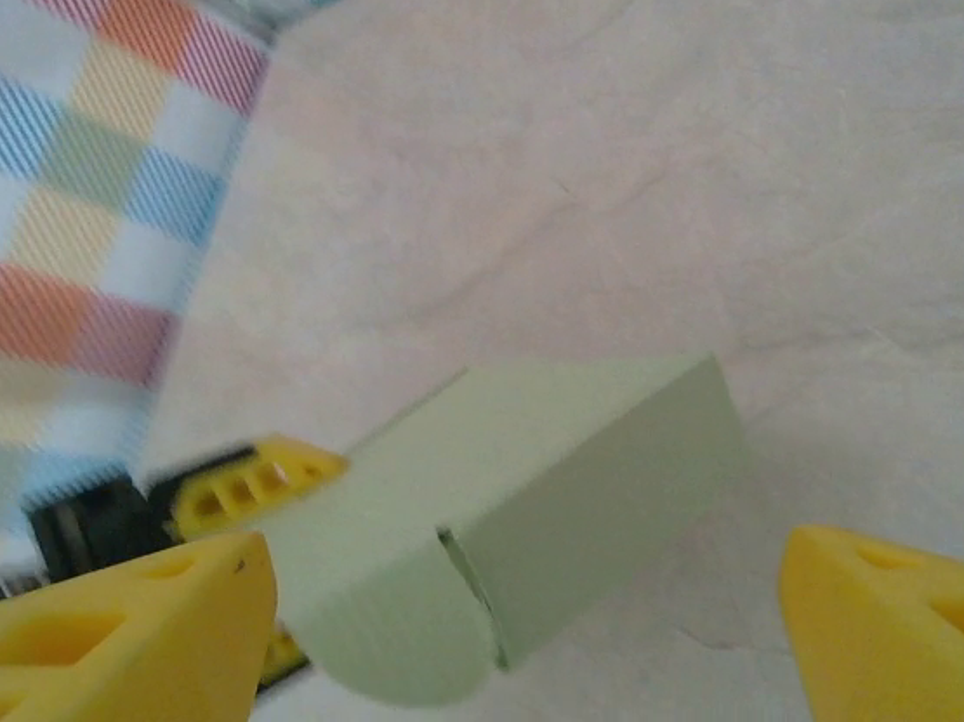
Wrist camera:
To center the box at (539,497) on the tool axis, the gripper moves 0.2 inches right and 1.8 inches down.
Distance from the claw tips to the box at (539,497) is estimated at 3.2 inches.
